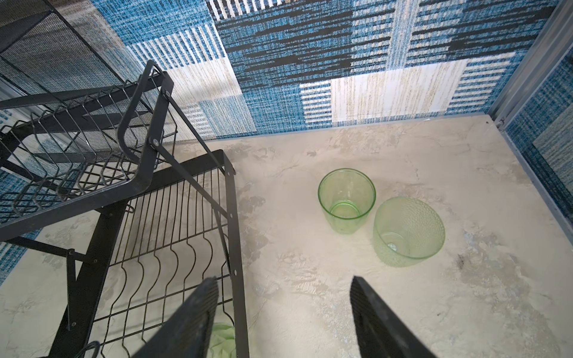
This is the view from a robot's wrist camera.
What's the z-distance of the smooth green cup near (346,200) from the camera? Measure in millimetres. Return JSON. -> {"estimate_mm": 390}
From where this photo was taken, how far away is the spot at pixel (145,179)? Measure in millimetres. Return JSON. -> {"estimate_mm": 198}
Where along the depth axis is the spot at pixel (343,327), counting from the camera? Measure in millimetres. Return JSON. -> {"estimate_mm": 292}
